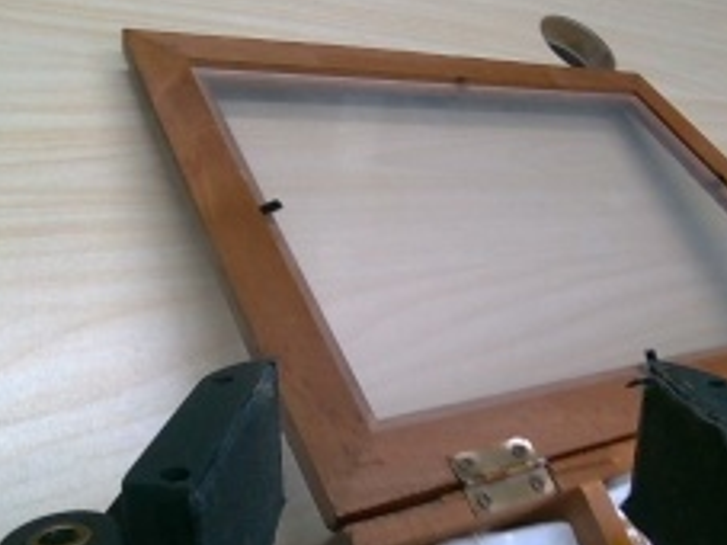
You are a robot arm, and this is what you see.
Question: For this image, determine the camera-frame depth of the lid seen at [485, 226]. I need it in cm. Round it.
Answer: 28 centimetres

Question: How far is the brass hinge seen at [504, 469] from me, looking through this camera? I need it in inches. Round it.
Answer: 6 inches

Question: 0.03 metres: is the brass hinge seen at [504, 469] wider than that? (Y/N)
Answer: N

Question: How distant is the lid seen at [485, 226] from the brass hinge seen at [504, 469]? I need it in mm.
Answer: 143 millimetres

